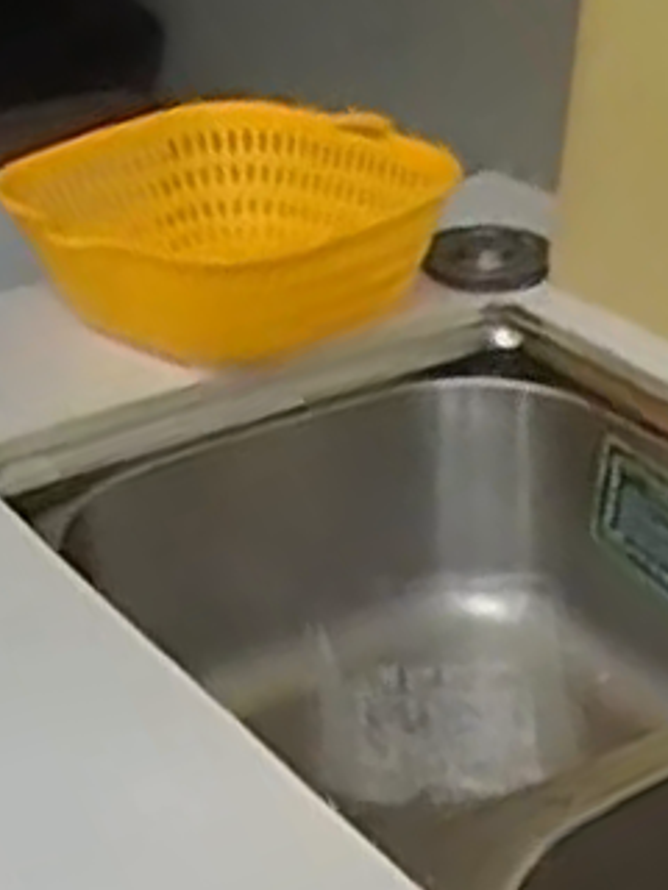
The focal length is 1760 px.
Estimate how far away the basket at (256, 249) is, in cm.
123.4
